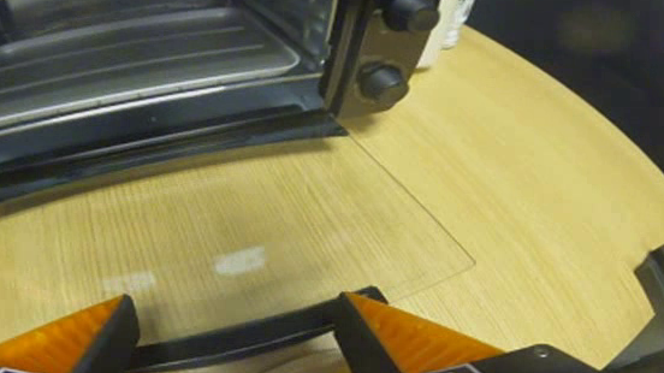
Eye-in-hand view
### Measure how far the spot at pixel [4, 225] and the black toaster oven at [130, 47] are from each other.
roughly 7.5 in

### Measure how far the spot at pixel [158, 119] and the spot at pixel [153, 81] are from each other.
roughly 1.2 in

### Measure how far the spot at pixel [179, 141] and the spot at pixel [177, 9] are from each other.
roughly 7.8 in

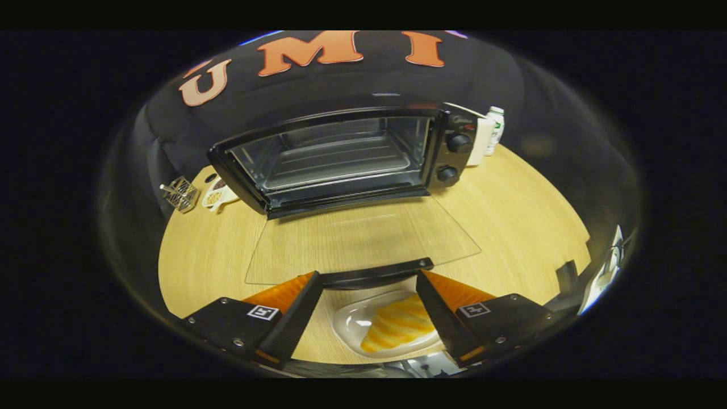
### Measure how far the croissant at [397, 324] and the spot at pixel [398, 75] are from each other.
roughly 29.5 in

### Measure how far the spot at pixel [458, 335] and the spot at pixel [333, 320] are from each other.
roughly 7.3 in

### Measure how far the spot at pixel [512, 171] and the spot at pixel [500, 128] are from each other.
roughly 5.8 in

